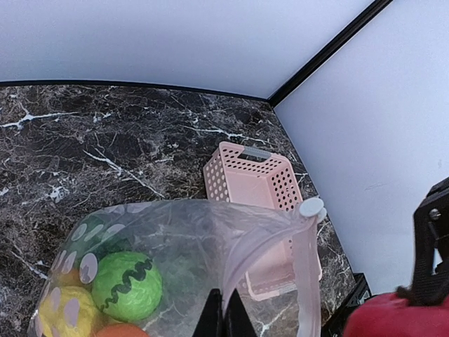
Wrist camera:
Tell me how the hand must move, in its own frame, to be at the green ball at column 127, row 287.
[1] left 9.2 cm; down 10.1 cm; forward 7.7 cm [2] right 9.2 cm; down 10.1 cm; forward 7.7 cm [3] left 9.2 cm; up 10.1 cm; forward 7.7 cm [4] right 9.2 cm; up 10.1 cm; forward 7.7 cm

[1] left 9.2 cm; down 10.1 cm; forward 7.7 cm

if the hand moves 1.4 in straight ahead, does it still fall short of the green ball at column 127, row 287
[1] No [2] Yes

[2] Yes

